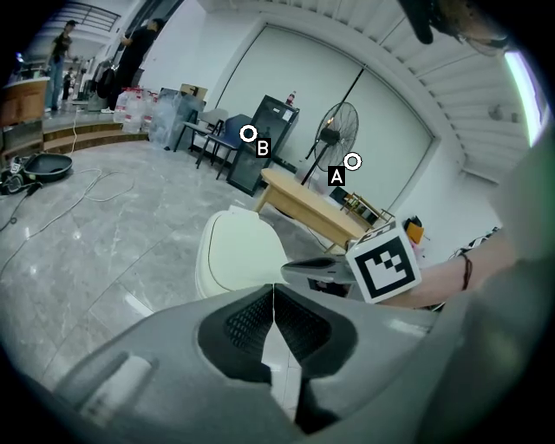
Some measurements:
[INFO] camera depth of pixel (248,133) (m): 1.2
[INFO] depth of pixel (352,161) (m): 1.8
